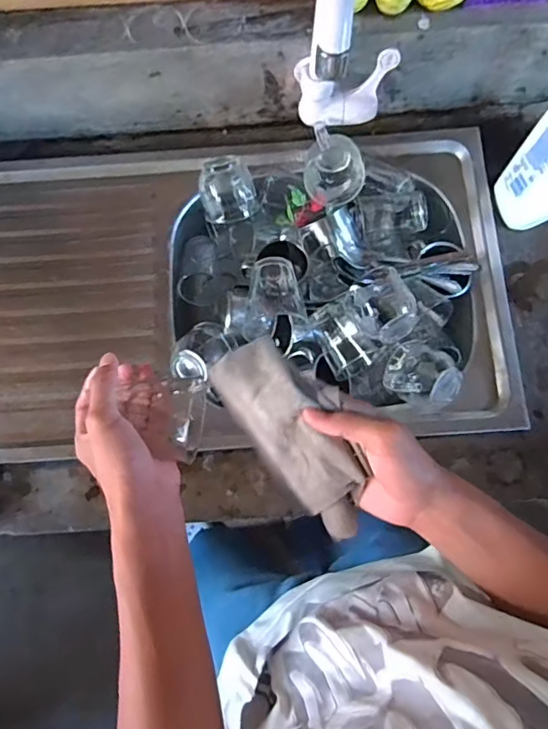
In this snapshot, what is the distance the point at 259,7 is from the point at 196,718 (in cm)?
72.8

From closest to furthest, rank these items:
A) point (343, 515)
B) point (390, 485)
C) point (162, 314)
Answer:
point (390, 485) < point (343, 515) < point (162, 314)

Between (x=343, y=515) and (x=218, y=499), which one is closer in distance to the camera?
(x=343, y=515)

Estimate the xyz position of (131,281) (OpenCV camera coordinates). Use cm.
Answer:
(-18.3, -10.5, 66.1)

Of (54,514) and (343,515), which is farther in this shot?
(54,514)

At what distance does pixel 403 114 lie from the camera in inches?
28.35

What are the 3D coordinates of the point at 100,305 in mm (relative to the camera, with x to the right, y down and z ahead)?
(-220, -74, 655)

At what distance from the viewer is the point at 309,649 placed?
0.392 meters

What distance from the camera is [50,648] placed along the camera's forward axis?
4.813 ft

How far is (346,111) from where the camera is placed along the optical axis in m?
0.619

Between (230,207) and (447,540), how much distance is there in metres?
0.474

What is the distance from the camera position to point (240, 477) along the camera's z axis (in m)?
0.607

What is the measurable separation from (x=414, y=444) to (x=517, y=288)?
1.232ft

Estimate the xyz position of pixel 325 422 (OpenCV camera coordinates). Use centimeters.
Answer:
(3.8, 4.4, 38.4)

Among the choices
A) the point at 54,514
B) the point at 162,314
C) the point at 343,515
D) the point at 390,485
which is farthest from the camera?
the point at 162,314

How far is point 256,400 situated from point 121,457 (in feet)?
0.373

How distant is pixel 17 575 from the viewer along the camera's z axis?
1.441 meters

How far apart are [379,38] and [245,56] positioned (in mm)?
153

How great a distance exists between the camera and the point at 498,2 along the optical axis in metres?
0.616

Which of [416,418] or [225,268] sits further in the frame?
[225,268]

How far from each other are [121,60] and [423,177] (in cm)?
40.0

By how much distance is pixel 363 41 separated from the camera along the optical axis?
0.610 metres

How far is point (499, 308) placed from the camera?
64.5 cm
